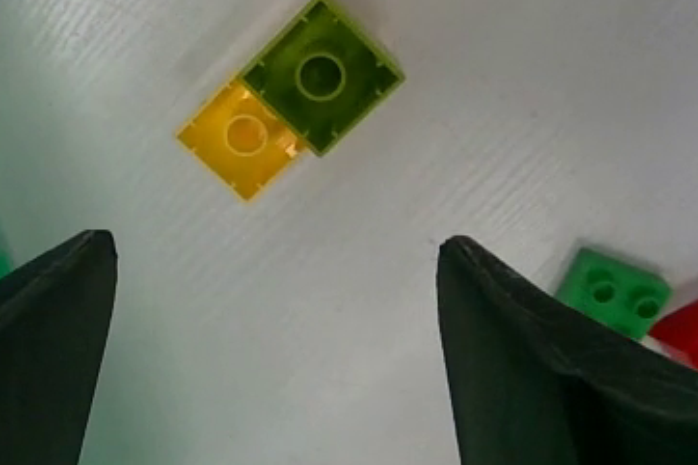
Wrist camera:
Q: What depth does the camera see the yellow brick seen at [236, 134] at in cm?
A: 22.2
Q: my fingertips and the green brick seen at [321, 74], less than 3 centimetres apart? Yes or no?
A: no
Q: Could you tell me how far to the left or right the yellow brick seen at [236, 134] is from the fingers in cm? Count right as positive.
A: -1.3
